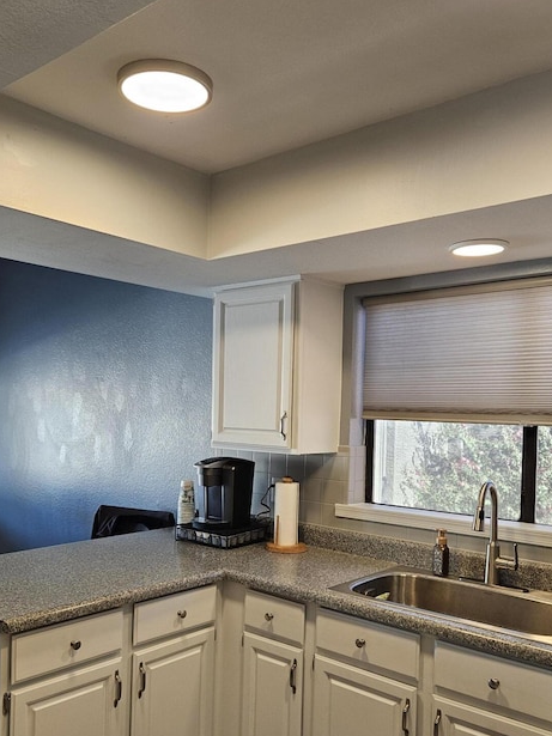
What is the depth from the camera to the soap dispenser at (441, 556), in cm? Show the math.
Edge pixels: (442, 530), (440, 576)
Physical size parallel to the image plane: about 17.5 cm
Size in the image = sqrt((442 - 440)^2 + (576 - 530)^2) = 46 px
Focal length: about 670 px
Depth = focal length * physical size / size in the image = 670 * 17.5 / 46 = 254.9 cm
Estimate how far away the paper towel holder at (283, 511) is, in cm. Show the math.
Edge pixels: (286, 477), (286, 553)
Physical size parallel to the image plane: about 32.7 cm
Size in the image = 553 - 477 = 76 px
Depth = focal length * physical size / size in the image = 670 * 32.7 / 76 = 288.3 cm
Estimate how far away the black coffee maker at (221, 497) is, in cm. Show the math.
Edge pixels: (225, 456), (225, 529)
Physical size parallel to the image plane: about 32.2 cm
Size in the image = 529 - 456 = 73 px
Depth = focal length * physical size / size in the image = 670 * 32.2 / 73 = 295.5 cm
